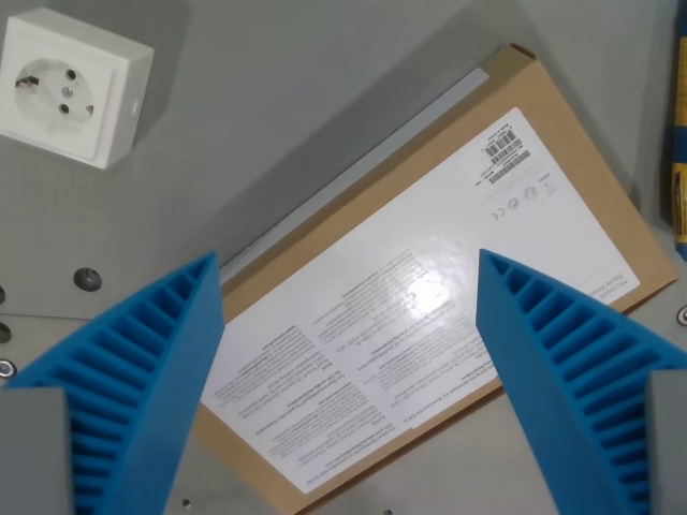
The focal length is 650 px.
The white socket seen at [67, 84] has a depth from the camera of 34.6 centimeters.
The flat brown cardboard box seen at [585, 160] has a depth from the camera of 33.6 centimeters.
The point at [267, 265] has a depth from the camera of 36.1 centimeters.
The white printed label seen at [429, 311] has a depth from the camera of 37.3 centimeters.
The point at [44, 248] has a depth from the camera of 42.1 centimeters.
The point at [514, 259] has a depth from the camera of 35.9 centimeters.
